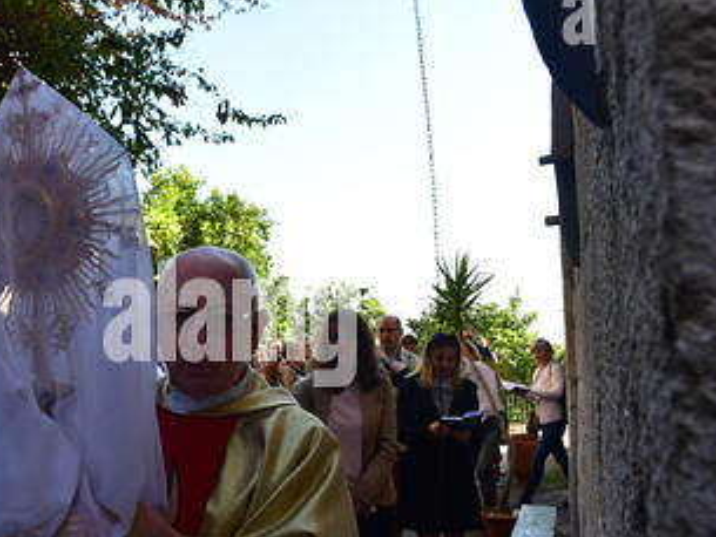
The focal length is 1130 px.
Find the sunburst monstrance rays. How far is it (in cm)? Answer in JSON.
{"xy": [45, 221], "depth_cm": 199.9}
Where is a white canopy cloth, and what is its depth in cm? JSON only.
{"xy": [29, 378], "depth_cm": 195.9}
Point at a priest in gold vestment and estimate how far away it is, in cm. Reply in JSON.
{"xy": [245, 521], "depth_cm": 227.9}
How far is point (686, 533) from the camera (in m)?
1.463
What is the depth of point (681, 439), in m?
1.462
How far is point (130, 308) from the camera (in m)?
2.017
